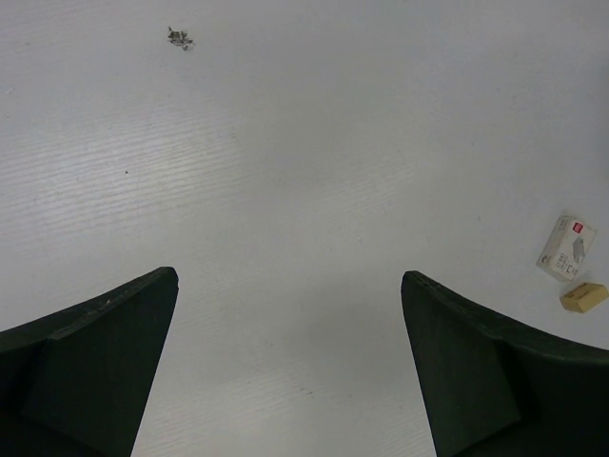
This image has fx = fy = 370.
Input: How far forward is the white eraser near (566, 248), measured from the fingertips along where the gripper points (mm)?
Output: 125 mm.
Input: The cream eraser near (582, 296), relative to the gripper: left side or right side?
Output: Right.
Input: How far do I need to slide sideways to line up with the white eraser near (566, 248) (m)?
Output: Right by 0.250 m.
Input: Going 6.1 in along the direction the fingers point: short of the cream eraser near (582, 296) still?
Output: No.
